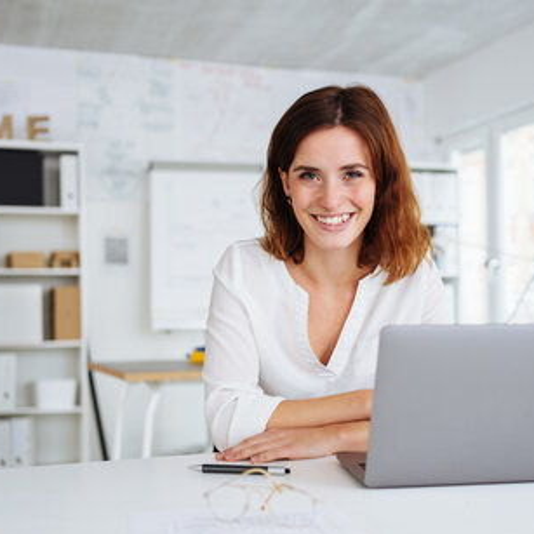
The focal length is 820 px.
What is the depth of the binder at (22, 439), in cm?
448.4
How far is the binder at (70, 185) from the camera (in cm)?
448.0
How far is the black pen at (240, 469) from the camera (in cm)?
114.2
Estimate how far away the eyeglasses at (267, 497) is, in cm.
95.8
